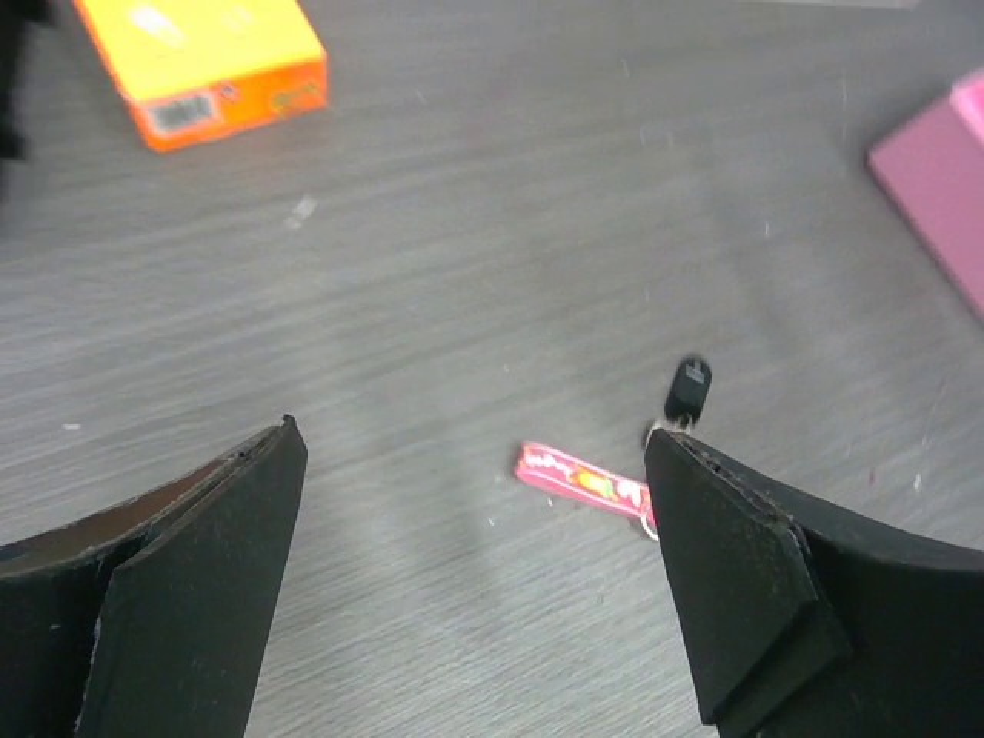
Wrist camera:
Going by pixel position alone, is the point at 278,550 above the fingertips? No.
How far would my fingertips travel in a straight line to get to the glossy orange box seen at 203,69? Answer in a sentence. From the end effector fingertips to the glossy orange box seen at 203,69 it is 27.4 cm.
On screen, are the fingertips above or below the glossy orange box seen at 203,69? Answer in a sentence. In the shot, the fingertips are below the glossy orange box seen at 203,69.
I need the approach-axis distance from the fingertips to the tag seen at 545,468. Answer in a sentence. Projected onto the approach axis, the distance from the fingertips to the tag seen at 545,468 comes to 8.5 cm.
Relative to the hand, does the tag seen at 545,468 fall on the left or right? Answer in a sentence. Measured against the claw, the tag seen at 545,468 lies right.
